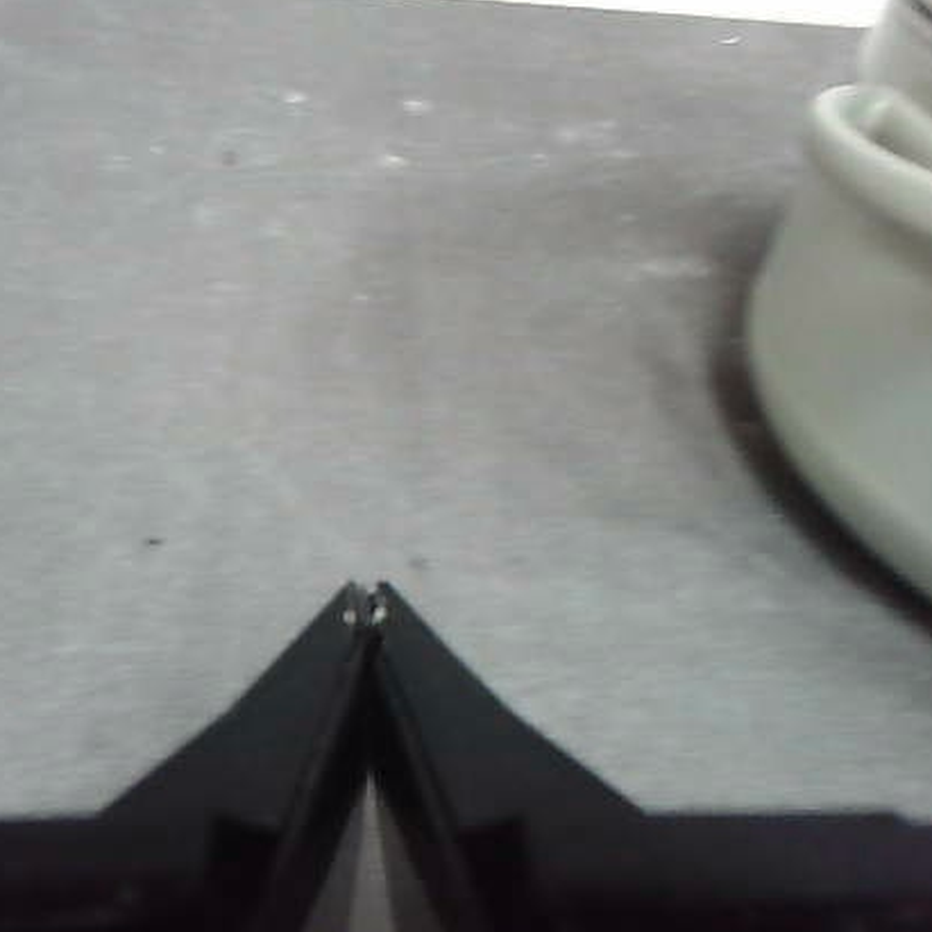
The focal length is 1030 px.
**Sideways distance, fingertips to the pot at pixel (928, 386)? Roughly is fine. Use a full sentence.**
The lateral shift required before the jaws line up with the pot is 13 cm right.

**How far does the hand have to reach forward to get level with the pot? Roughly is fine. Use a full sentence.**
Moving straight along its axis, the tool tip reaches the level of the pot after 11 cm.

